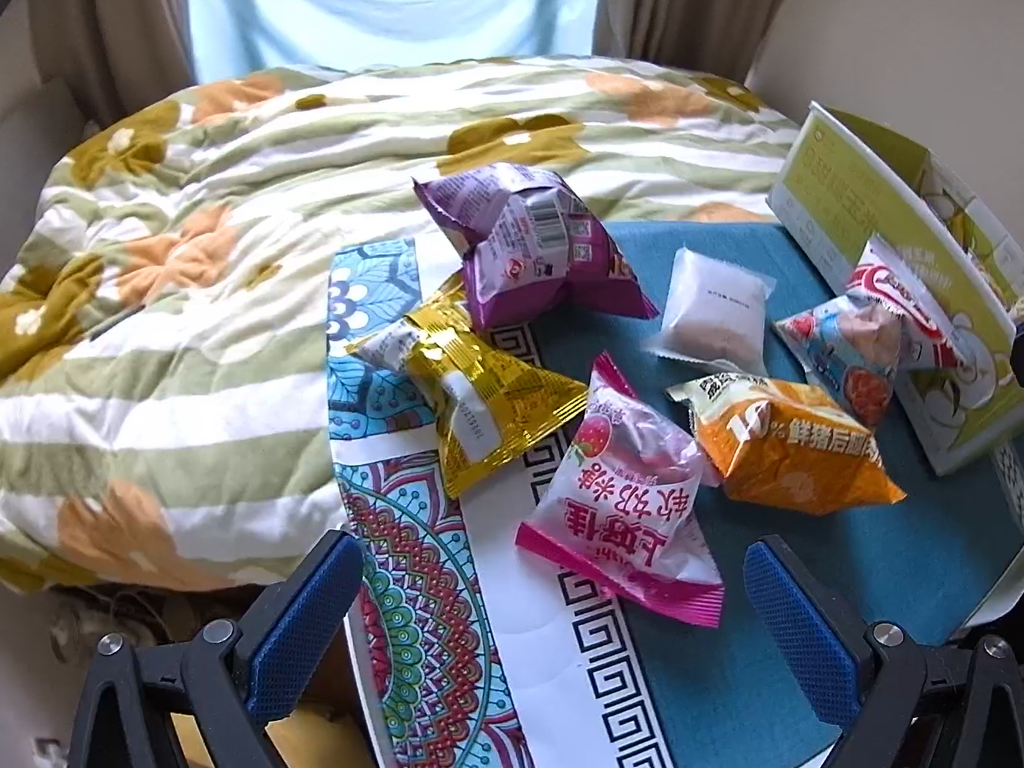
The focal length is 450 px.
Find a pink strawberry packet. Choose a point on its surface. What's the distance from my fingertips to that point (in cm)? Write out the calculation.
Where the fingertips would meet: at (554, 526), depth ≈ 13.1 cm
Pink strawberry packet: at (623, 503), depth ≈ 18.8 cm
Forward = object depth − fingertip depth = 18.8 − 13.1 = 5.7 cm
Right of the fingertips ≈ 2.9 cm
Down from the fingertips ≈ 0.5 cm
Straight-line distance = √(forward² + right² + down²) = √(5.7² + 2.9² + 0.5²) = 6.4 cm
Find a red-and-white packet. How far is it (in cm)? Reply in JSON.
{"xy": [922, 306], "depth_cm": 22.8}
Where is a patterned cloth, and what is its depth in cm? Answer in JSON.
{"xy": [424, 620], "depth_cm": 18.8}
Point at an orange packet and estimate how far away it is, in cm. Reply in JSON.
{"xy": [792, 447], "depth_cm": 18.3}
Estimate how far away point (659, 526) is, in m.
0.179
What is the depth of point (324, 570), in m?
0.086
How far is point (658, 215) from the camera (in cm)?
61.4
